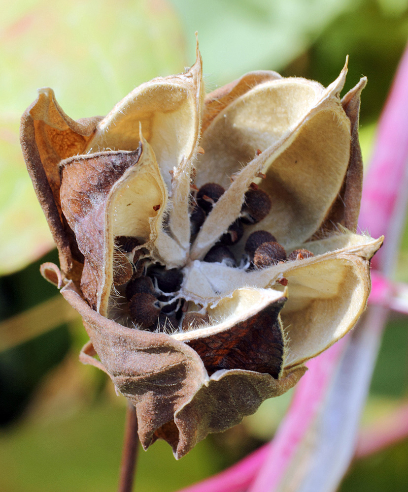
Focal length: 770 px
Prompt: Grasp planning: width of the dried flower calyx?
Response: 3.3cm

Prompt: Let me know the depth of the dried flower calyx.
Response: 6.8cm

